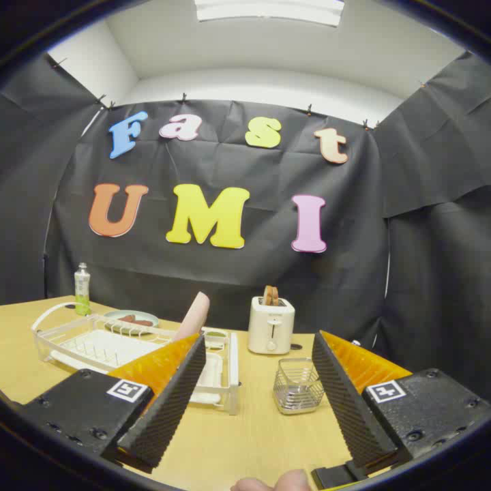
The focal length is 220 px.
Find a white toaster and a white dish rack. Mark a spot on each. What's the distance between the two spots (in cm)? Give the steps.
White toaster: pixel (269, 324), depth ≈ 56.7 cm
White dish rack: pixel (106, 345), depth ≈ 39.0 cm
Difference across the image ≈ 41.0 cm
Depth difference = 56.7 - 39.0 = 17.7 cm
Straight-line distance = √(difference across the image² + depth difference²) = √(41.0² + 17.7²) = 44.7 cm
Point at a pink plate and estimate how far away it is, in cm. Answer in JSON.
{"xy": [196, 316], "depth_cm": 36.1}
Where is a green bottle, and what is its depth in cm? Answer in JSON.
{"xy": [81, 288], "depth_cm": 55.4}
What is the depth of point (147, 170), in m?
0.903
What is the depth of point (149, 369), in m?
0.086
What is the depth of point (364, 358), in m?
0.099
